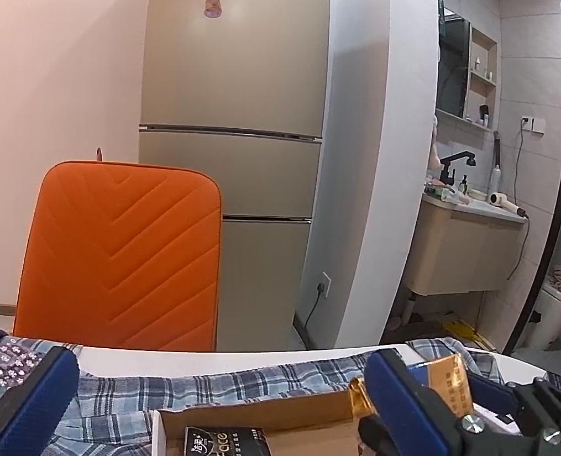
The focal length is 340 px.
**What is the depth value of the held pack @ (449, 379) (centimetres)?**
18.6 cm from the camera.

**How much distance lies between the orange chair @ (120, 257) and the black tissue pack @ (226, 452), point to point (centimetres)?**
I get 38.0 cm.

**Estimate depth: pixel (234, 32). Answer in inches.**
About 31.7 in.

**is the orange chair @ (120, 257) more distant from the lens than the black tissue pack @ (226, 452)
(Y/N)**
Y

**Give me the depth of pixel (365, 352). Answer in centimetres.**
40.9 cm, roughly.

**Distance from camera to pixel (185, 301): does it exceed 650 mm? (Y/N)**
N

